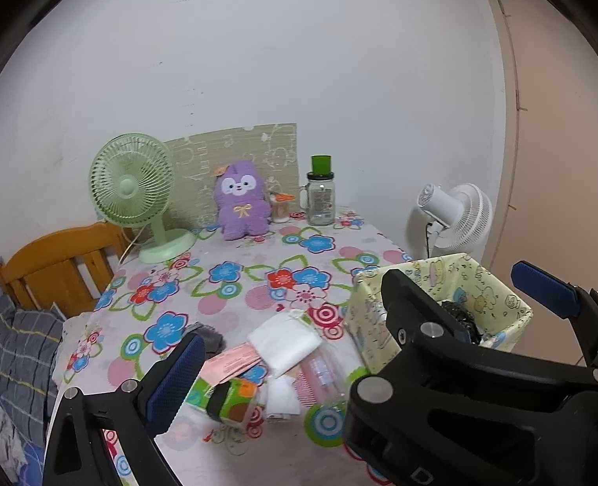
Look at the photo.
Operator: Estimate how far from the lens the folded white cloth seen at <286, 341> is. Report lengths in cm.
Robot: Around 26.7 cm.
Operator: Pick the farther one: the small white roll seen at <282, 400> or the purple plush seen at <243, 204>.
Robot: I think the purple plush.
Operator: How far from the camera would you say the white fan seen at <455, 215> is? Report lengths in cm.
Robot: That's 70.5 cm.
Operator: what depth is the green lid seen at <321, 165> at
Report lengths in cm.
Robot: The camera is 59.7 cm from the green lid seen at <321, 165>.
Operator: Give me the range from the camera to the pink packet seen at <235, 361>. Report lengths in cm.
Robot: The pink packet seen at <235, 361> sits about 26.2 cm away.
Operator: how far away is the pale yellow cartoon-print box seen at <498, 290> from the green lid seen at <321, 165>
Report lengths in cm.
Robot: Around 48.9 cm, point to point.
